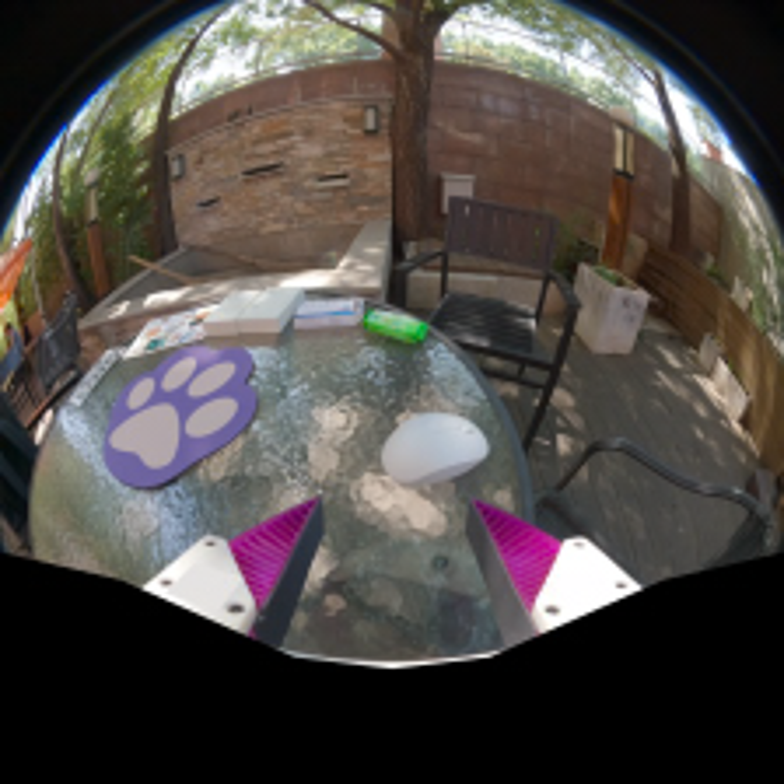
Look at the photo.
wondering how long the white computer mouse is
[cm]
Answer: About 9.1 cm
The white computer mouse less wide than 8 cm?
Answer: Yes
How far away does the white computer mouse sit from the point where this was shot (cm)?
Answer: About 24.1 cm
